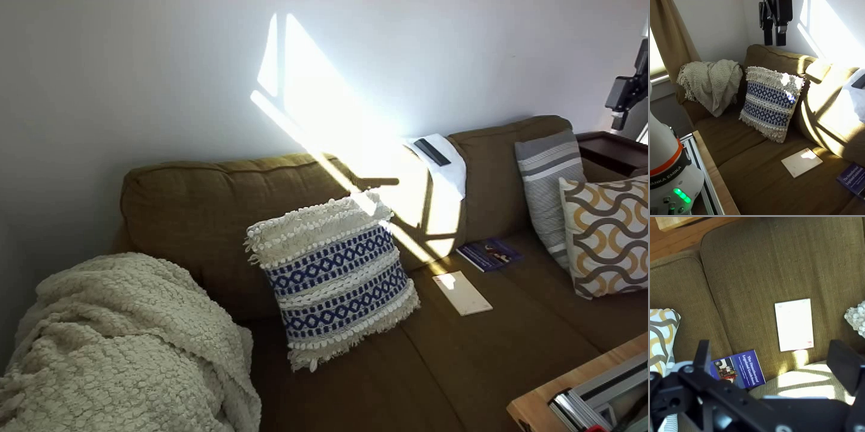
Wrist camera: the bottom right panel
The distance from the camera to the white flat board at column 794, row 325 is 809 mm.
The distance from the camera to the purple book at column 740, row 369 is 889 mm.
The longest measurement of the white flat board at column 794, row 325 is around 188 mm.
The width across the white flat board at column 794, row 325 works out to 127 mm.
